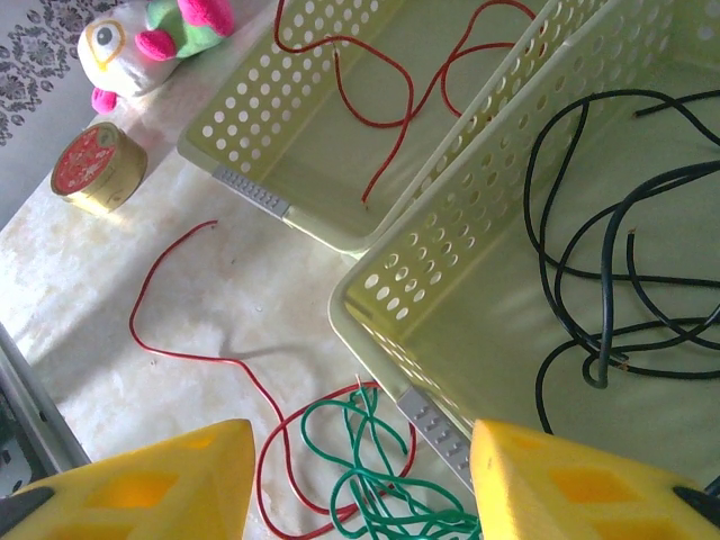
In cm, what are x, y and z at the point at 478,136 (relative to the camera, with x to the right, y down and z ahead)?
(6.1, -7.1, 22.7)

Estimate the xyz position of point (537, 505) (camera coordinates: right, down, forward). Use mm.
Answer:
(25, 33, 62)

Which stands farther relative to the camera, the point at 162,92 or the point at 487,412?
the point at 162,92

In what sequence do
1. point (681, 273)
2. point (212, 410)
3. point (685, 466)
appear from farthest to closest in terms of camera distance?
point (212, 410) > point (681, 273) > point (685, 466)

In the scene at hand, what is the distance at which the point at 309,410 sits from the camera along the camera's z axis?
0.29 metres

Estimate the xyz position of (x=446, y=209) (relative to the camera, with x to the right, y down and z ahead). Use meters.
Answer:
(0.046, -0.035, 0.237)

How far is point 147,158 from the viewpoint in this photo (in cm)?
49.5

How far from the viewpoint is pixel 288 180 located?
1.273ft

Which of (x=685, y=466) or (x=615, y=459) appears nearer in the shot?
(x=615, y=459)

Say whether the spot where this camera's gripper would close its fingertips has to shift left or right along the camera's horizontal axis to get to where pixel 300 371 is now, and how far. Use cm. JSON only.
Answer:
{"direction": "left", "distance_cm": 4.2}

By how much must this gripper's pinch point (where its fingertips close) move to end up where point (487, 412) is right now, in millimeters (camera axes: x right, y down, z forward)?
(71, 42, 154)

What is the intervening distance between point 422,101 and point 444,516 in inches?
11.58

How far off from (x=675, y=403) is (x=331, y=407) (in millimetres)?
190

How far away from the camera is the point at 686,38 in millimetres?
274

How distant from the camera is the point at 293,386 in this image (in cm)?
30.6

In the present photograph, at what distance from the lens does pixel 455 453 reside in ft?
0.56

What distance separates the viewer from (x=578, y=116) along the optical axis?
0.27 metres

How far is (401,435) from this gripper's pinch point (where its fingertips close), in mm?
182

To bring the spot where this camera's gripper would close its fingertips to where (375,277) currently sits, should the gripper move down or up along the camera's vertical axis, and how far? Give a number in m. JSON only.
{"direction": "up", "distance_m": 0.034}

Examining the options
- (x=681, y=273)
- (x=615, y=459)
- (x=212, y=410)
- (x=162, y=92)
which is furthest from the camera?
(x=162, y=92)

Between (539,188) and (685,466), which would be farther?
(539,188)

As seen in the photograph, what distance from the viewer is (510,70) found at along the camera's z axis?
0.24 metres

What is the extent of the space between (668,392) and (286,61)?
355mm

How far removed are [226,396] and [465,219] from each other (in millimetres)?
211

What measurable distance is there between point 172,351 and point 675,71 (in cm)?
41.6

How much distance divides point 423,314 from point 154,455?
223 millimetres

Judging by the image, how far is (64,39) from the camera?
0.58 m
